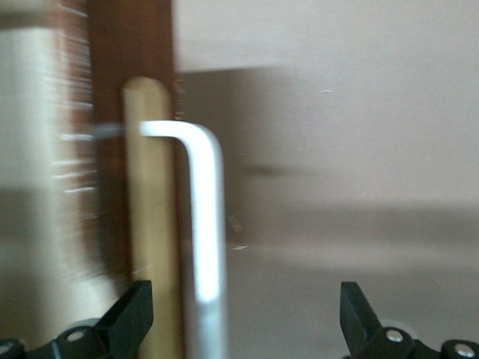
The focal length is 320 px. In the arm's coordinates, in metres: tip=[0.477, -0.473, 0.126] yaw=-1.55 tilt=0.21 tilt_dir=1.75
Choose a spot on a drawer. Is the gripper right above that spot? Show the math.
Drawer: at (108, 173)
Where the gripper would land: (286, 216)
Error right in the image: about -0.060 m
Error up in the image: about 0.062 m
Image right, in the arm's axes = (cos(yaw), sin(yaw)) = (cos(-1.55), sin(-1.55)) = (0.021, -1.000)
Image up, in the arm's axes = (-sin(yaw), cos(yaw)) = (1.000, 0.021)
Move = error right * image right + error up * image up = -0.060 * (0.021, -1.000) + 0.062 * (1.000, 0.021) = (0.061, 0.061) m
Target = tip + move = (0.477, -0.473) + (0.061, 0.061) = (0.538, -0.412) m
Distance to move = sqrt(0.061^2 + 0.061^2) = 0.086 m
Lined up (within 0.02 m)? 0.086 >= 0.02, so no
